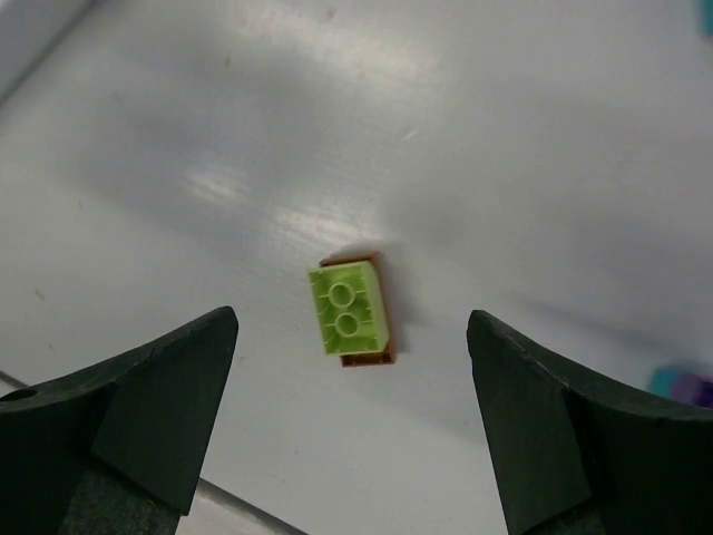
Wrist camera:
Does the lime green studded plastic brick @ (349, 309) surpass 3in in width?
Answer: No.
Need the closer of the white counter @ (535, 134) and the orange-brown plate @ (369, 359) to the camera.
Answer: The white counter.
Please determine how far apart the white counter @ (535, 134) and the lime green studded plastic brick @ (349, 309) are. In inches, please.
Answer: 4.9in.
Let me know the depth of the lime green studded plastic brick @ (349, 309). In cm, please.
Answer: 22.7cm.
